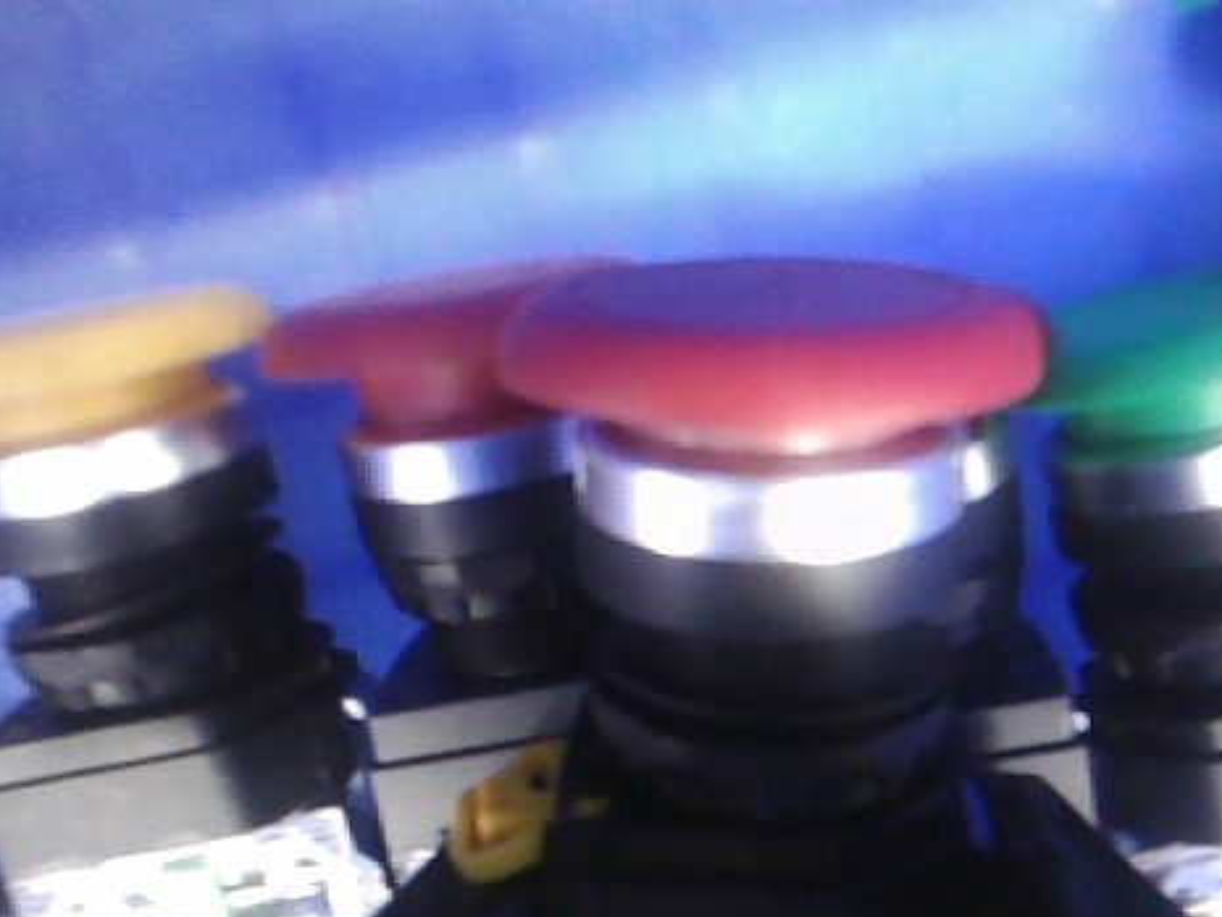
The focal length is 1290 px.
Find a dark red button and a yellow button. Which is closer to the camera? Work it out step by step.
Dark red button: pixel (766, 356), depth ≈ 8.7 cm
Yellow button: pixel (116, 366), depth ≈ 11.3 cm
Compare the depths: 8.7 < 11.3
Closer to the camera: dark red button
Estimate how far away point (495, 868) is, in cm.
10.1
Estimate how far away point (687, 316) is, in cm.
9.3
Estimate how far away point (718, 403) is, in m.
0.09
